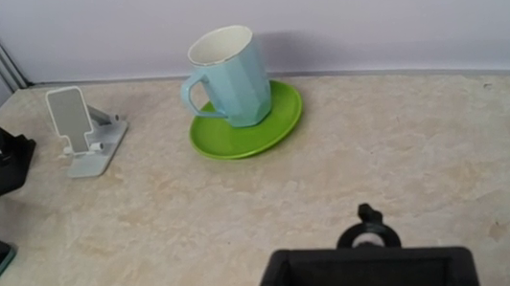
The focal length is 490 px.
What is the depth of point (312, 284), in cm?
17.1
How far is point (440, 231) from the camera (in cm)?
43.7
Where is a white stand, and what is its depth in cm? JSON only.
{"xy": [93, 133], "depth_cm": 65.7}
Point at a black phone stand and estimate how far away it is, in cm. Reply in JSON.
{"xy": [6, 154], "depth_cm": 69.1}
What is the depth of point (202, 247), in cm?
50.7
